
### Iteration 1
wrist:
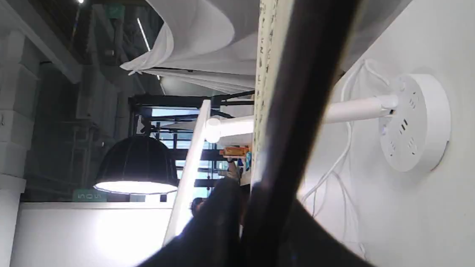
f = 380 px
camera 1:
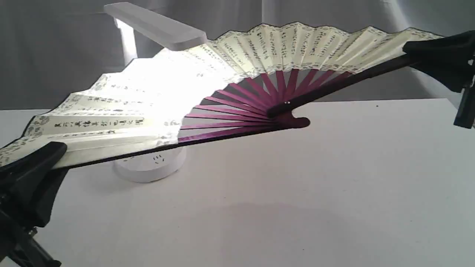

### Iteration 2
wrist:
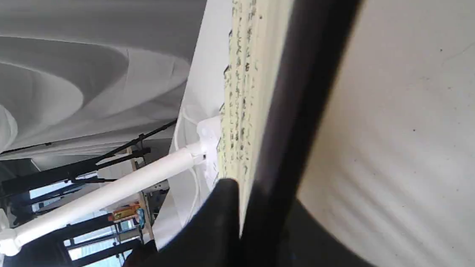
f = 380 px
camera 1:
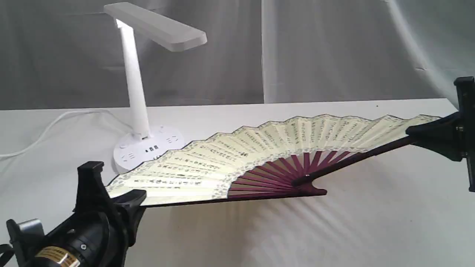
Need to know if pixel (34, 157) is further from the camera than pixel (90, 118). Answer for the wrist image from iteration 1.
no
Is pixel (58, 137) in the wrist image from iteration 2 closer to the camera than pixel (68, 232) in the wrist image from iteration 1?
yes
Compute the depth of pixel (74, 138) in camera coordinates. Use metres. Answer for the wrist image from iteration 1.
5.43
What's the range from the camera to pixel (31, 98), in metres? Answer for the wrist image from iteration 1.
4.56
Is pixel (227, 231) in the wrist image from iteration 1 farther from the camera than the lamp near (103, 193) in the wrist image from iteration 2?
no
